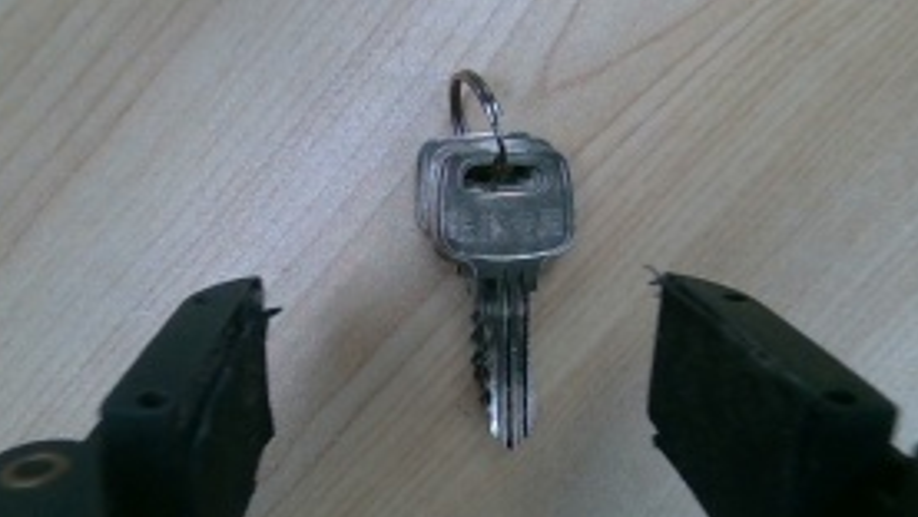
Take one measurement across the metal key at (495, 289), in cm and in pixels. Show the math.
Real size ≈ 6.1 cm
Opposite edges: (495, 104), (495, 435)
Size in the image = 435 − 104 = 331 px
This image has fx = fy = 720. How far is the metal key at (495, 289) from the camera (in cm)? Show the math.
Depth = focal length × real size / size in the image = 720 × 6.1 / 331 = 13.3 cm
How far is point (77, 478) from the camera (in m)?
0.06
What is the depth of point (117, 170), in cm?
13.8
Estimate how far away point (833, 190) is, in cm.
13.0
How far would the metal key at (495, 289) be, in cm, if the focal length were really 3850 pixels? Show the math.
Depth = focal length × real size / size in the image = 3850 × 6.1 / 331 = 71.0 cm
